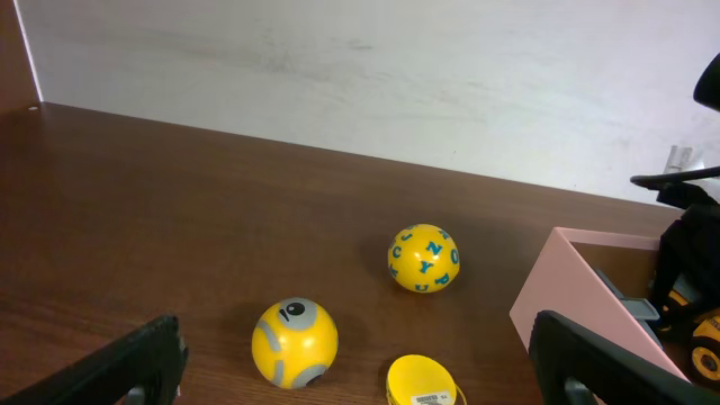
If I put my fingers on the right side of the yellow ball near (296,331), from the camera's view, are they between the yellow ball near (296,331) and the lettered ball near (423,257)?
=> yes
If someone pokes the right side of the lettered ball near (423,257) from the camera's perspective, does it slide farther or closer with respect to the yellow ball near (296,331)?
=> closer
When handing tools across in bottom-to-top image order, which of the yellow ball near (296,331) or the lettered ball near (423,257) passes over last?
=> the lettered ball
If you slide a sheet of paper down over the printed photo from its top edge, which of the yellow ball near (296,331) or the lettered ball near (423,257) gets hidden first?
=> the lettered ball
